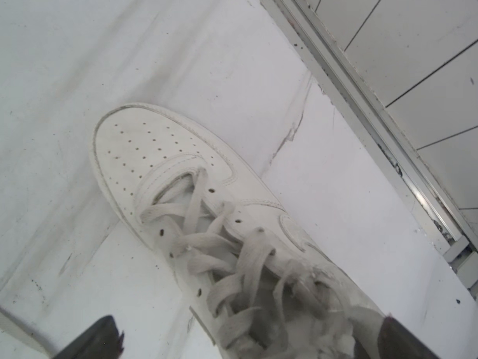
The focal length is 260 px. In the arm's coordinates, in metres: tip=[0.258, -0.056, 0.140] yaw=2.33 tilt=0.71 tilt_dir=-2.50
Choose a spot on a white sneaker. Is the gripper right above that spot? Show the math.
White sneaker: at (234, 254)
Where the gripper would land: (246, 319)
Gap right in the picture ≈ -0.005 m
Gap up in the picture ≈ 0.025 m
Picture right, in the arm's axes = (cos(yaw), sin(yaw)) = (cos(2.33), sin(2.33)) = (-0.688, 0.725)
Picture up, in the arm's axes = (-sin(yaw), cos(yaw)) = (-0.725, -0.688)
Move = gap right · picture right + gap up · picture up = -0.005 · (-0.688, 0.725) + 0.025 · (-0.725, -0.688) = (-0.015, -0.021) m
Goal = tip + move = (0.258, -0.056) + (-0.015, -0.021) = (0.243, -0.077) m
Length of the move = √((-0.015)² + (-0.021)²) = 0.026 m
Lined up (within 0.02 m)? 0.026 ≥ 0.02, so no
